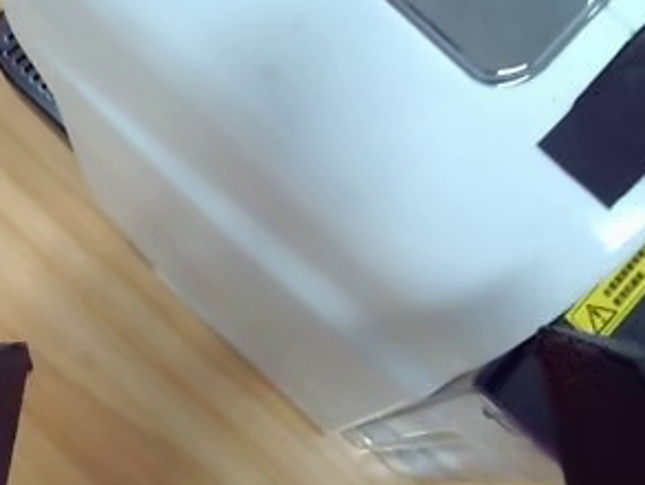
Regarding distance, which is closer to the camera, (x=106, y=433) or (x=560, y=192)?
(x=560, y=192)

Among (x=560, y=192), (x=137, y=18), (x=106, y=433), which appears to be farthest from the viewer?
(x=106, y=433)

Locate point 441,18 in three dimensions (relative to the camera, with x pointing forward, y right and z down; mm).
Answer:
(144, 23, -43)

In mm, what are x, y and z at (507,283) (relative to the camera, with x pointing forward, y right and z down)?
(148, 40, 9)

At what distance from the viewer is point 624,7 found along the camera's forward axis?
14.8cm

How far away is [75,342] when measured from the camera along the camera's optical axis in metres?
0.316

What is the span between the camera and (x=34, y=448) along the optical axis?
0.963 ft

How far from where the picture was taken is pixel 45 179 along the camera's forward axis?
343 mm

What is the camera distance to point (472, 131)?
5.59 inches

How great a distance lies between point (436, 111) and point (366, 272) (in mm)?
44

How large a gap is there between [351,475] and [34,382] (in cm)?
16.5

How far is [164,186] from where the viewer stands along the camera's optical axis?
230mm

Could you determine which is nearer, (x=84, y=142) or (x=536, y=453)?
(x=536, y=453)

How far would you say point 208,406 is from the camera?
31.7 centimetres

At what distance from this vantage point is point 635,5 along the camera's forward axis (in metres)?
0.149

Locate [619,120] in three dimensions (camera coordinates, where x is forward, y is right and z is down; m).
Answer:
(0.140, 0.058, -0.023)

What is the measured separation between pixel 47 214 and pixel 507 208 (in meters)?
0.265

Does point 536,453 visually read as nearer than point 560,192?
No

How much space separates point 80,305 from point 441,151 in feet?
0.774

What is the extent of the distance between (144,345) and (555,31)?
0.242 m

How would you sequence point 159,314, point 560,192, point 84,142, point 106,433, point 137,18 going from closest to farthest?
1. point 560,192
2. point 137,18
3. point 84,142
4. point 106,433
5. point 159,314

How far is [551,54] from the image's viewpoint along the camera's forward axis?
0.142m

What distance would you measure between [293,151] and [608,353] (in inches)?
3.48
